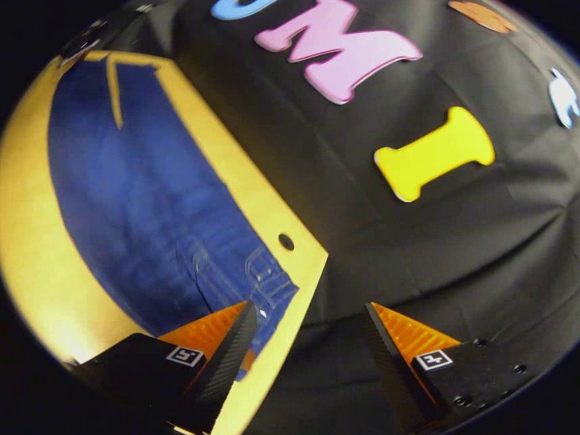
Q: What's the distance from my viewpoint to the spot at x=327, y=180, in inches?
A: The spot at x=327, y=180 sits about 20.3 inches away.
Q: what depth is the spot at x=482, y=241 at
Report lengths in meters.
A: About 0.389 meters.
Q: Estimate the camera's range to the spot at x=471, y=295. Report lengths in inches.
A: Somewhere near 15.6 inches.
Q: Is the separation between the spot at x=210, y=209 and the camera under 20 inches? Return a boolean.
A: True
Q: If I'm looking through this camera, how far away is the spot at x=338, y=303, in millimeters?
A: That's 667 millimeters.
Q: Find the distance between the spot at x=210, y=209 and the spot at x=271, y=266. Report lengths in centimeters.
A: My estimate is 17.6 centimeters.
